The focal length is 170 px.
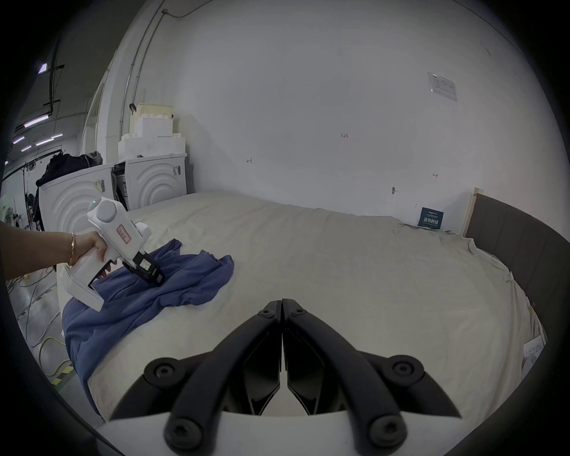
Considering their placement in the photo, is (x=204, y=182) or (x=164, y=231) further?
(x=204, y=182)

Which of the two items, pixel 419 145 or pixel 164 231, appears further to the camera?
pixel 419 145

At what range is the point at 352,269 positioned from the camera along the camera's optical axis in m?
0.421

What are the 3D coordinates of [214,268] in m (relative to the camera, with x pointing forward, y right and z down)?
(0.363, -0.164, 0.092)

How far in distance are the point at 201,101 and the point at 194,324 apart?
166.6cm

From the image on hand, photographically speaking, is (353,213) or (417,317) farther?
(353,213)

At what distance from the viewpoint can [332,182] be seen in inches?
39.15

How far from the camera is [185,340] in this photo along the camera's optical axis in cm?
20.6

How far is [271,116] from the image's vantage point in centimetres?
97.7

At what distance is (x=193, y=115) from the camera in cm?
117.6

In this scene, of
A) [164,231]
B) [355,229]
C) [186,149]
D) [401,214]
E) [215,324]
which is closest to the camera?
[215,324]

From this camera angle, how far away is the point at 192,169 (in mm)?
1372

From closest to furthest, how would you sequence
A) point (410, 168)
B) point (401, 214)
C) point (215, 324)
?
point (215, 324)
point (410, 168)
point (401, 214)

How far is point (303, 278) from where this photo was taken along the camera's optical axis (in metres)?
0.383

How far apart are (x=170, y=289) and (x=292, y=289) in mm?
260

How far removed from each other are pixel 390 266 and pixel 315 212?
20.73 inches

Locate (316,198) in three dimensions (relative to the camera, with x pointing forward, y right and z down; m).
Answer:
(1.065, 0.201, -0.194)

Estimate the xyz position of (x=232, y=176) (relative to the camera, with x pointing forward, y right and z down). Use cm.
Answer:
(123.9, -41.5, -41.0)

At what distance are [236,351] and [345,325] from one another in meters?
0.276

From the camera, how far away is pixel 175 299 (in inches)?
10.55

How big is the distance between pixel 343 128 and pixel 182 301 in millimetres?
1091

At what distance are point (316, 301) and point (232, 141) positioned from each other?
4.094 feet

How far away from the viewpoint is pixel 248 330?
0.227 feet
